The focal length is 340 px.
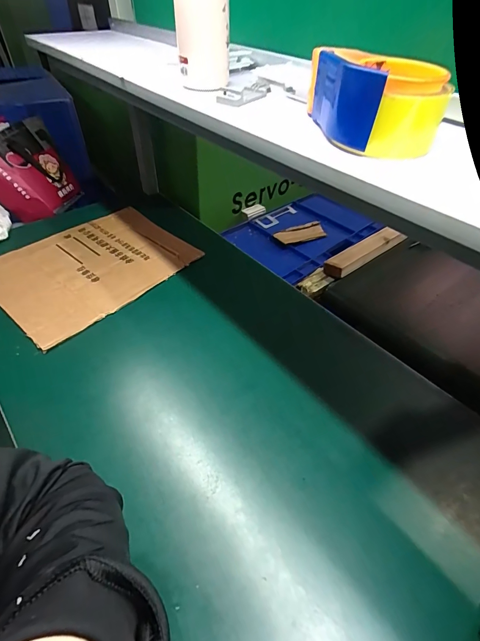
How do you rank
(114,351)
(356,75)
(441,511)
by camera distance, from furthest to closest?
(114,351) > (441,511) > (356,75)

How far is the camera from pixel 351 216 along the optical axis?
111.3 cm

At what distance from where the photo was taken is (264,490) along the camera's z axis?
478mm

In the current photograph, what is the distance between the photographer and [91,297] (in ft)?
2.37

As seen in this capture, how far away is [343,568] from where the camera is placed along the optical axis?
0.41 m

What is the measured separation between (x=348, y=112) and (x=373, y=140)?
0.03m

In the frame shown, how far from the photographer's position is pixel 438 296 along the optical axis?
0.77 meters

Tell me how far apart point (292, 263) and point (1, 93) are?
1.24m

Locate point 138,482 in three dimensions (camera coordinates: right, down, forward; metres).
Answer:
(-0.144, 0.228, 0.474)

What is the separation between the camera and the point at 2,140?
87.8 centimetres

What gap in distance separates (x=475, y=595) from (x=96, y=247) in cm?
93.3

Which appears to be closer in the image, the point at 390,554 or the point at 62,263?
the point at 390,554

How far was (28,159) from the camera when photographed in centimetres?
92.3

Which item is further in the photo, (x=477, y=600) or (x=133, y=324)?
(x=133, y=324)

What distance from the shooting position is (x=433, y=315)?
28.87 inches

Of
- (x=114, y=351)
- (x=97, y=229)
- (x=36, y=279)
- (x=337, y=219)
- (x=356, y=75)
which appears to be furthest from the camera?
(x=337, y=219)

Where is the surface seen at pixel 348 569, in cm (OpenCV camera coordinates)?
(13.4, 30.6, 41.5)

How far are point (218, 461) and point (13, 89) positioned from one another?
156.3cm

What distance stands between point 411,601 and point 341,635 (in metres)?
0.09

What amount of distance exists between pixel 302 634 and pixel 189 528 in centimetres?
16.9

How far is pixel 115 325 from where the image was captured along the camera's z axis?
0.68 meters

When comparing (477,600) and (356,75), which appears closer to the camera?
(356,75)

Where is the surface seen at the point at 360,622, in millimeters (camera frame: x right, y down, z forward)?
(137, 341, 380)
